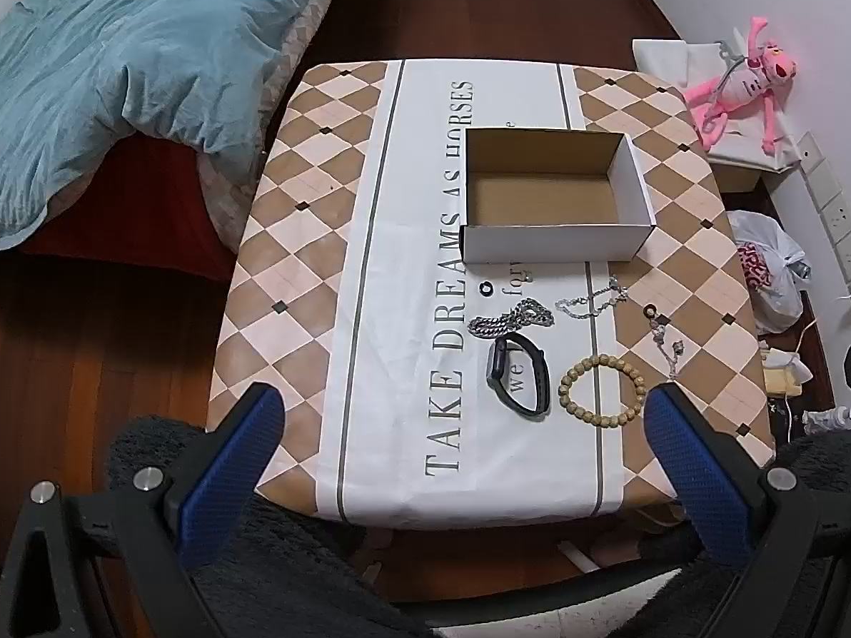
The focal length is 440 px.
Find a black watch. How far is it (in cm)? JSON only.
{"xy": [499, 354], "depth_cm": 37.3}
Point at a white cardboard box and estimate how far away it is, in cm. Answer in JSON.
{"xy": [547, 196], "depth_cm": 47.7}
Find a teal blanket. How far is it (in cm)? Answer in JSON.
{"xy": [154, 16], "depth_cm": 42.7}
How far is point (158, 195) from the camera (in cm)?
55.4
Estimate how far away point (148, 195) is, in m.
0.552
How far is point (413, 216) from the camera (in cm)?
46.7
